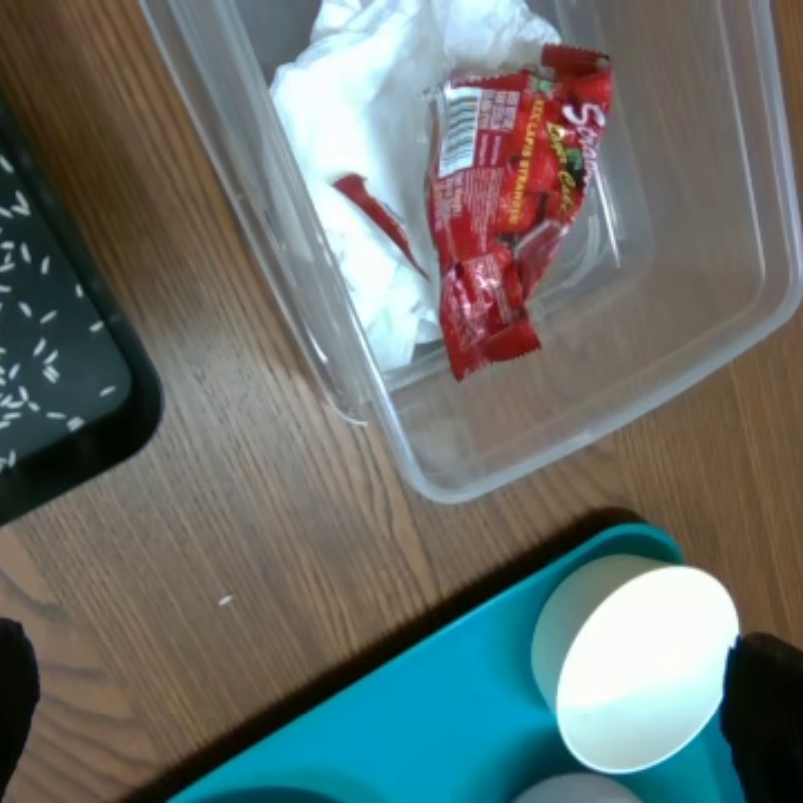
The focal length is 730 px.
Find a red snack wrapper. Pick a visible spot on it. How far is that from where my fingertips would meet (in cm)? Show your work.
Where the fingertips would meet: pixel (374, 660), depth ≈ 9.5 cm
Red snack wrapper: pixel (520, 121), depth ≈ 27.1 cm
Ahead = object depth - fingertip depth = 27.1 - 9.5 = 17.6 cm
Right of the fingertips ≈ 5.3 cm
Down from the fingertips ≈ -14.0 cm
Total distance = sqrt(ahead^2 + right^2 + down^2) = sqrt(17.6^2 + 5.3^2 + (-14.0)^2) = 23.1 cm
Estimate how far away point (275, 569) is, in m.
0.347
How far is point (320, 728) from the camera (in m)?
0.371
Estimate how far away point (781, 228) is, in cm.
28.3
